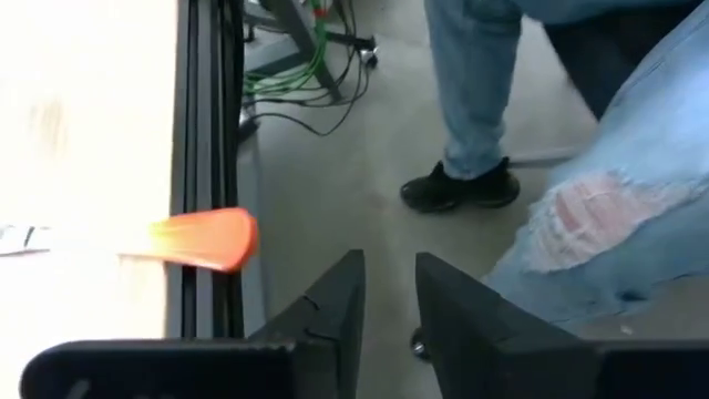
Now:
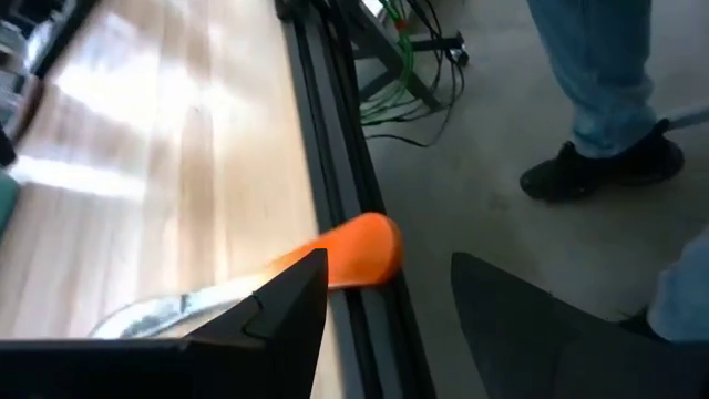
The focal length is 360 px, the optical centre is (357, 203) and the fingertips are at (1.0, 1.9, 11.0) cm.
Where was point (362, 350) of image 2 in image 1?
[187, 314]
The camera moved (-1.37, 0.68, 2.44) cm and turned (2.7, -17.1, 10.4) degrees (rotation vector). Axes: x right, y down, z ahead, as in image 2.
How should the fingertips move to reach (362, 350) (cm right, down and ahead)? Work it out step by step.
Same point in image 1: (187, 314)
Lens distortion: small
With the camera's turn undone = (187, 314) rotated by (-2.7, 17.1, -10.4) degrees = (325, 341)
Disparity in x = 325 - 362 = -37 px
Pixels from centre = 325 - 357 = -32 px
Depth = (focal length * move right - pixels from centre * move ahead) / disparity = (360 * (-1.37) - (-32) * 2.44) / (-37) = (-493.2 - (-78.08)) / (-37) = -415.12 / (-37) = 11.2 cm
Right of the camera = (x - centre x) * depth / focal length = (362 - 357) * 11.2 / 360 = 0.2 cm
Down from the camera = (y - centre y) * depth / focal length = (350 - 203) * 11.2 / 360 = 4.6 cm
Offset = (right, down, depth) - fingertips = (0.2, 4.6, 11.2) - (1.0, 1.9, 11.0) = (-0.8, 2.7, 0.2) cm
Between the fingers? no
